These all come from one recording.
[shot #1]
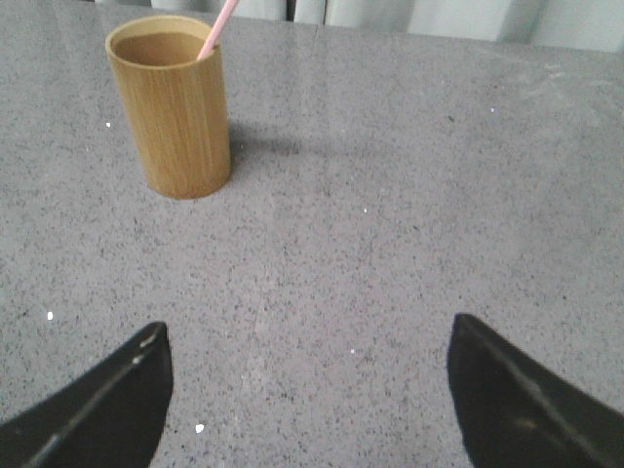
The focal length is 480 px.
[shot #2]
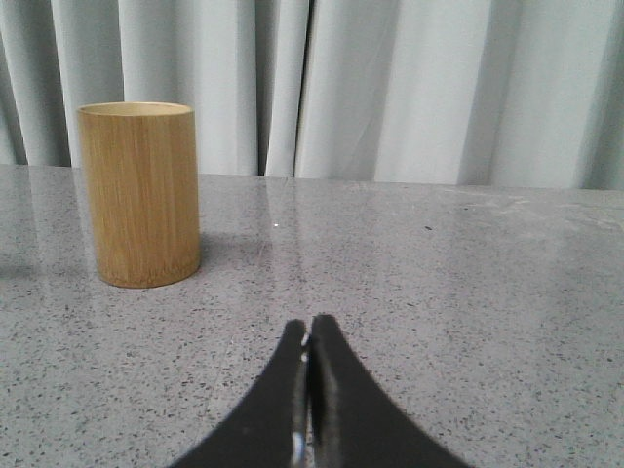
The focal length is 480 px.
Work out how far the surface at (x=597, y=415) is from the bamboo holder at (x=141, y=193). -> 304 mm.
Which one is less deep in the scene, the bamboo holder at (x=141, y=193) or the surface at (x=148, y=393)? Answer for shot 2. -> The surface at (x=148, y=393).
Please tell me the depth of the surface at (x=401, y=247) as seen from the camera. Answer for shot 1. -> 408 mm.
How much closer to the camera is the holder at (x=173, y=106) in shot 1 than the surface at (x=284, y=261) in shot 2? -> 63 mm.
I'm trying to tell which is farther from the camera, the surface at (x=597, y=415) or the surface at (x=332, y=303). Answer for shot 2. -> The surface at (x=332, y=303).
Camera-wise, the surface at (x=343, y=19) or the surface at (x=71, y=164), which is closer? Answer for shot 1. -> The surface at (x=71, y=164).
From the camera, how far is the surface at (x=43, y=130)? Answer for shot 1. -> 485 mm.
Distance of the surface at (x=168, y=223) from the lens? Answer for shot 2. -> 355 mm.
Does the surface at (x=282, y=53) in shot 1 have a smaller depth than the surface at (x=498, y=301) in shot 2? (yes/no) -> No.
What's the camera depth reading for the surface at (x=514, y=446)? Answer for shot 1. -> 85 mm.
